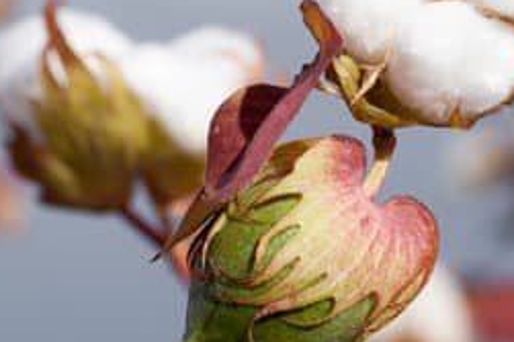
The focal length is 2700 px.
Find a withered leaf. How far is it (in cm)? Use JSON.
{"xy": [257, 125], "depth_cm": 53.1}
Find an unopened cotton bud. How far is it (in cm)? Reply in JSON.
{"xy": [300, 259], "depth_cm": 53.6}
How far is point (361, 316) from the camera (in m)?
0.543
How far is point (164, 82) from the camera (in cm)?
75.7
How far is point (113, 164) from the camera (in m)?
0.765
